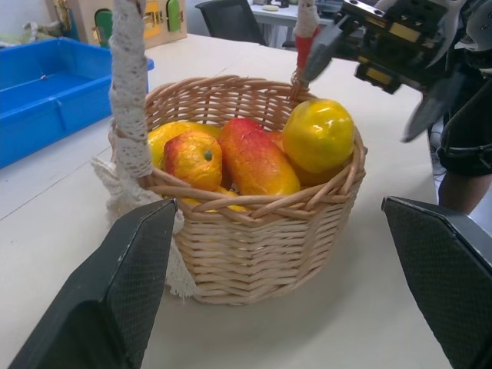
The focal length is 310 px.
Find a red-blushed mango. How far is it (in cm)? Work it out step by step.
Position in the image: (257, 157)
Endpoints: (228, 173), (280, 147)
Span in pixels = √((280 − 228)² + (173 − 147)²) = 58 px
True span ≈ 4.6 cm
Depth = focal length × true span ÷ span in pixels = 310 × 4.6 ÷ 58 = 24.6 cm
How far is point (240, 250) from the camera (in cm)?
17.9
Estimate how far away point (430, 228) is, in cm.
7.6
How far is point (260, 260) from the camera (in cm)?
18.4
